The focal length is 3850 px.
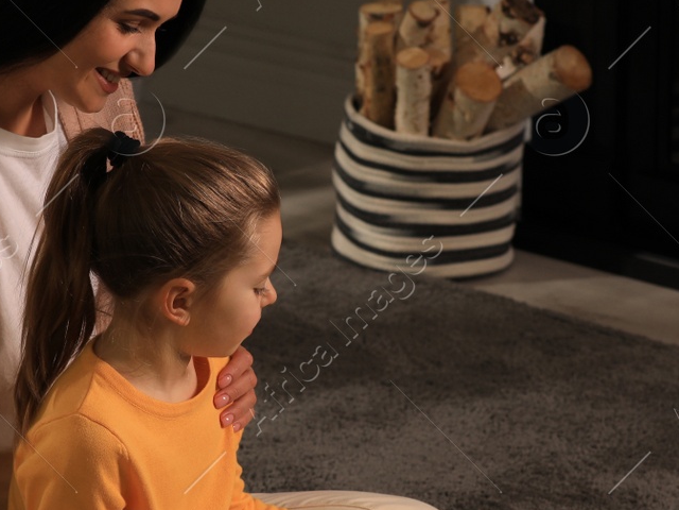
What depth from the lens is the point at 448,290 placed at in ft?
20.5

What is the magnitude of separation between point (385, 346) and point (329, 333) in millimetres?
130

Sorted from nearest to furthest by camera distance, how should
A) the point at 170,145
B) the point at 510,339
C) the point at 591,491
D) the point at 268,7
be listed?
the point at 170,145, the point at 591,491, the point at 510,339, the point at 268,7

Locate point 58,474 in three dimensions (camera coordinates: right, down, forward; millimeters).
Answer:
(-227, 177, 3116)

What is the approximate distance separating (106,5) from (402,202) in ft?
10.3

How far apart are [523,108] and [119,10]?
3177mm

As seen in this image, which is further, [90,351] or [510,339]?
[510,339]

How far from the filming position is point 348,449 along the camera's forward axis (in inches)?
197

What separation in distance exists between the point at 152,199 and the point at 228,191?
0.21 feet

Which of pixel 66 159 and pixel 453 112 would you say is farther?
pixel 453 112

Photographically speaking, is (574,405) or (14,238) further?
(574,405)

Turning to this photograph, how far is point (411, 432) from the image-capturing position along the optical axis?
512cm

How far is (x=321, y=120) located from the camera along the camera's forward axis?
7.86 meters

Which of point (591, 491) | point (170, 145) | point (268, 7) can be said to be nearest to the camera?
point (170, 145)

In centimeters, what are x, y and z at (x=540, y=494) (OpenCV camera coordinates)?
(25, 29, 473)

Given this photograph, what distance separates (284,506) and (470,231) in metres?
2.50

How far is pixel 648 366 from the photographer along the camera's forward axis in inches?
219

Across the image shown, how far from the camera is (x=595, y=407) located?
5270mm

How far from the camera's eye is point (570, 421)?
518 centimetres

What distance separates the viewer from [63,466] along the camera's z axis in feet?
10.2

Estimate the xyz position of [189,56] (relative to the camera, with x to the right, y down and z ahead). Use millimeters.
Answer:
(-323, -425, 8284)

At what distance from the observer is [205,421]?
3.30m

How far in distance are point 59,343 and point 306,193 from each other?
396 centimetres
